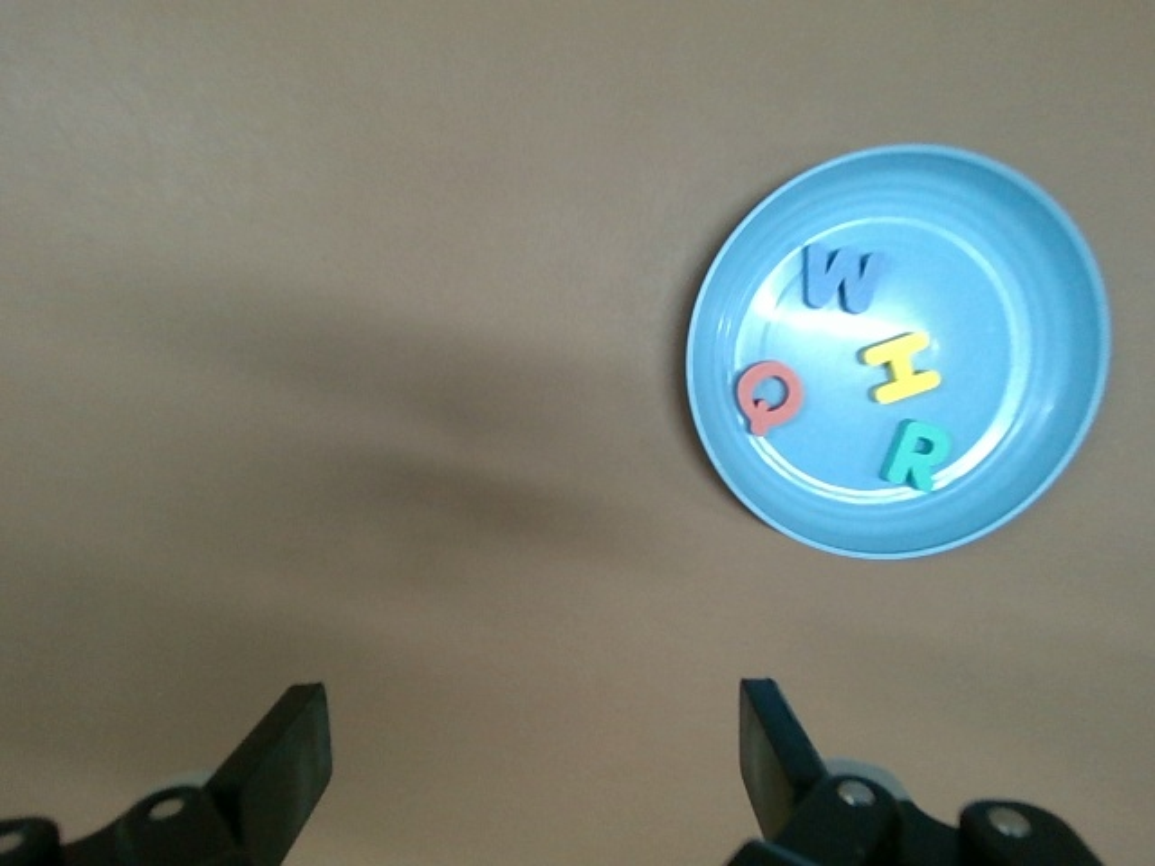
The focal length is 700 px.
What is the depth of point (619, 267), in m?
0.354
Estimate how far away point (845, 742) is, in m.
0.389
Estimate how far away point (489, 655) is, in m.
0.391
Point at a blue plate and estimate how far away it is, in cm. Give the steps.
Pixel: (1020, 271)
Edge pixels: (686, 352), (1108, 352)
Apparent span = 1108 - 686 = 422 px
Actual span ~ 19.7 cm
Depth = focal length * actual span / apparent span = 700 * 19.7 / 422 = 32.7 cm
